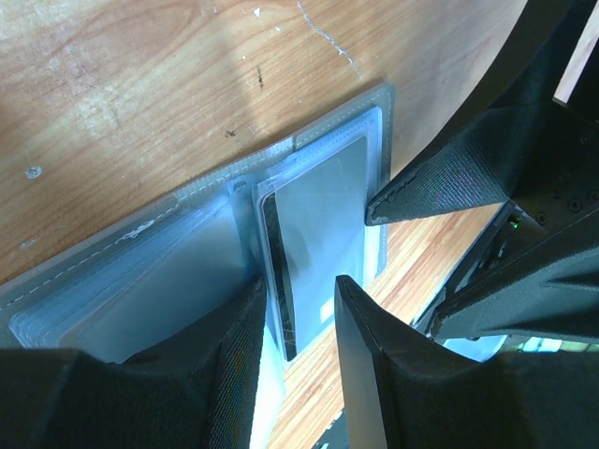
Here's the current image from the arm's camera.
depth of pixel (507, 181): 18.5 cm.
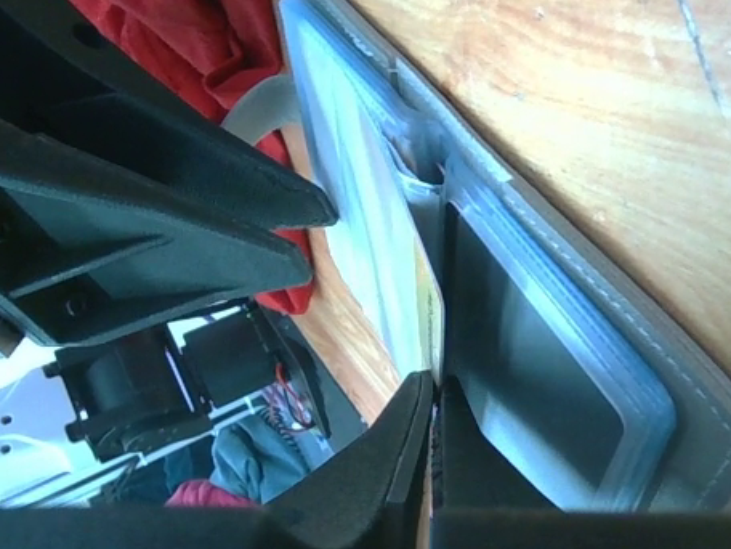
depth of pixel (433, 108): 13.3 cm.
